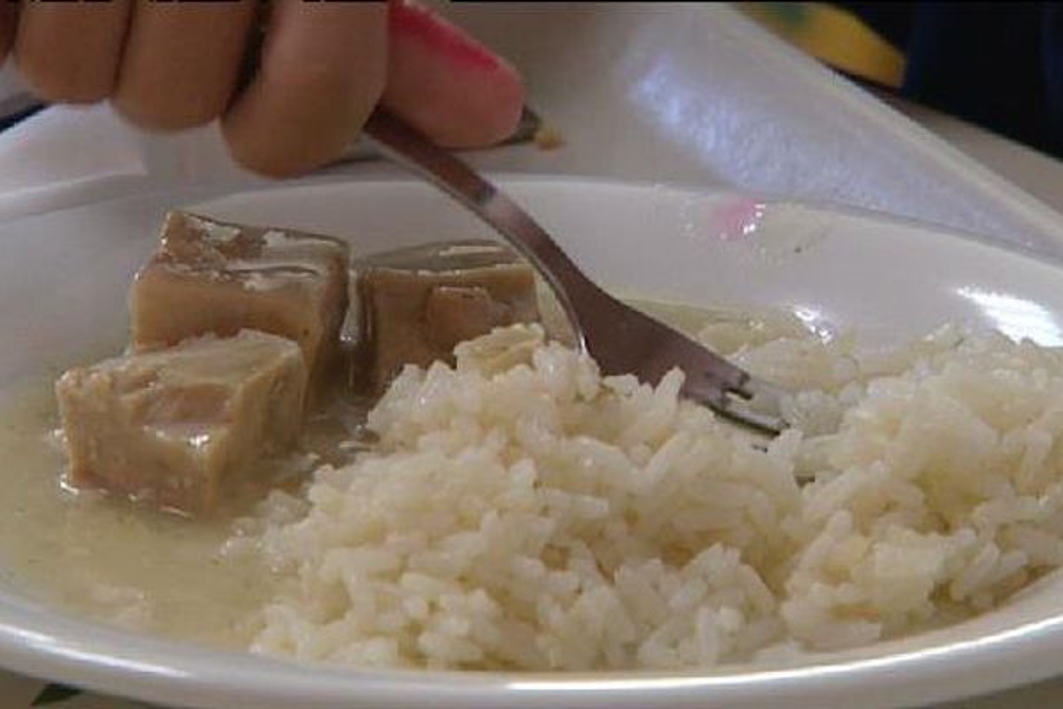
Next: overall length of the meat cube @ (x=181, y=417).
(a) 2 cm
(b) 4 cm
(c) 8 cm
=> b
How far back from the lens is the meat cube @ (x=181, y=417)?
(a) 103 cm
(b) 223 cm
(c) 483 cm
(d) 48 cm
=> d
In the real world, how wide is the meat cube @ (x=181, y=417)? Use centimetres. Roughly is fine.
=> 3 cm.
